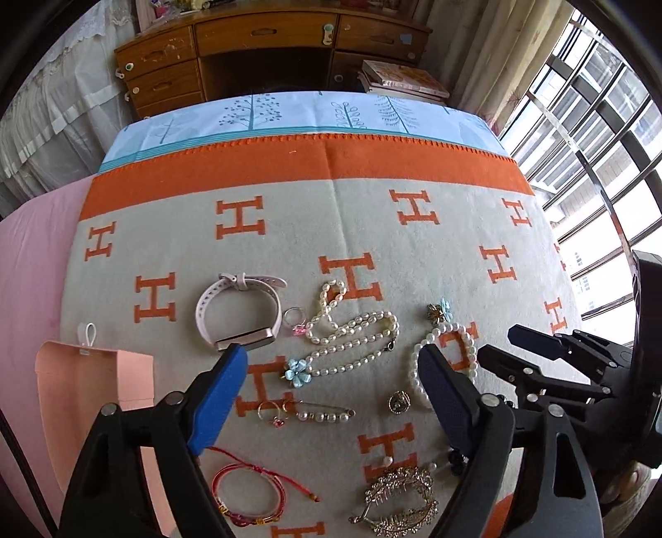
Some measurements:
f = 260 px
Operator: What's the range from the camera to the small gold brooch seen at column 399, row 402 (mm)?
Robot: 178 mm, roughly.
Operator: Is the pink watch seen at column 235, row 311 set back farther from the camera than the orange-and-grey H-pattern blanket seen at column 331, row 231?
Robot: no
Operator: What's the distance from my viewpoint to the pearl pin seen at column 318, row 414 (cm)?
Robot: Estimated at 16.9 cm.
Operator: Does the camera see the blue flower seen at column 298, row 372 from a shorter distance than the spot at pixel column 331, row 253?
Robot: yes
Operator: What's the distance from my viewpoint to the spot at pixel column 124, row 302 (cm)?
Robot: Depth: 17.8 cm.
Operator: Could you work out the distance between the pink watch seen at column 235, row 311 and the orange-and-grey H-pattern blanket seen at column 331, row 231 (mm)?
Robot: Roughly 107 mm in a straight line.
